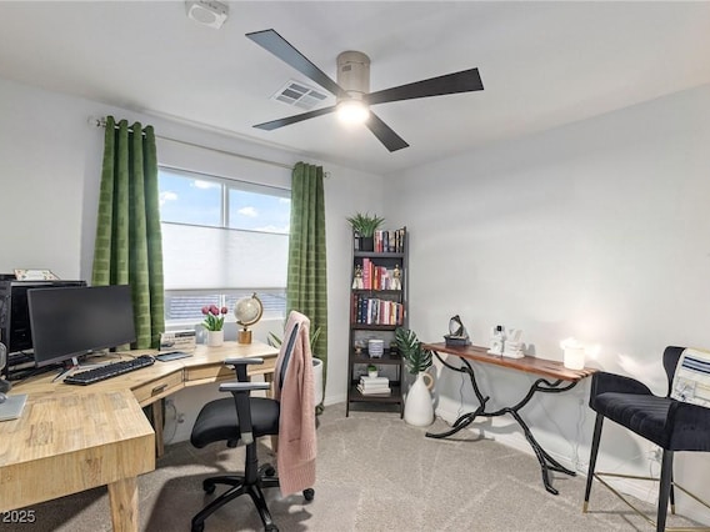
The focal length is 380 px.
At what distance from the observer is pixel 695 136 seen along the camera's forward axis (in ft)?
7.05

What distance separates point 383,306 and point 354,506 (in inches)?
75.5

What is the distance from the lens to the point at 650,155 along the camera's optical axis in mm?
2329

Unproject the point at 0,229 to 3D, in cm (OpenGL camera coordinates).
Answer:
(-213, 22, -235)

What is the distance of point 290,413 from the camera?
6.69 feet

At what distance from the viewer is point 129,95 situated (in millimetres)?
2527

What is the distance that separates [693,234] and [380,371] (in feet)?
9.17

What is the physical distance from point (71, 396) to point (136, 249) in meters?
1.24

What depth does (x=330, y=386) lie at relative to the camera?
386 cm

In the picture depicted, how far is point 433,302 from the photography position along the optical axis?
371 cm

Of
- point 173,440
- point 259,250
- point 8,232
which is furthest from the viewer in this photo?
point 259,250

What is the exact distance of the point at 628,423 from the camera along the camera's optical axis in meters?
1.86

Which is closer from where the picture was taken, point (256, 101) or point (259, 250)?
point (256, 101)

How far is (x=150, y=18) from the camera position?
174 centimetres

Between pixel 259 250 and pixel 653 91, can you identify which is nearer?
pixel 653 91

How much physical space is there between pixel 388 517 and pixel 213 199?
8.68ft

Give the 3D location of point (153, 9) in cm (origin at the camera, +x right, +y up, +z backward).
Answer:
(-87, 112, -168)

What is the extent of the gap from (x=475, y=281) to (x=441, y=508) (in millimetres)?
1808

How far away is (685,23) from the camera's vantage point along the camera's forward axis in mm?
1614

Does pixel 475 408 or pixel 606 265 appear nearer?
pixel 606 265

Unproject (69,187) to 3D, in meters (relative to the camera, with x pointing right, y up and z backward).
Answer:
(-1.89, 0.52, -2.59)

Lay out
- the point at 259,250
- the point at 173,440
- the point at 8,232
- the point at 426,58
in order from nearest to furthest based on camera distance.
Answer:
1. the point at 426,58
2. the point at 8,232
3. the point at 173,440
4. the point at 259,250

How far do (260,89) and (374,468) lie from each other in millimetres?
2575
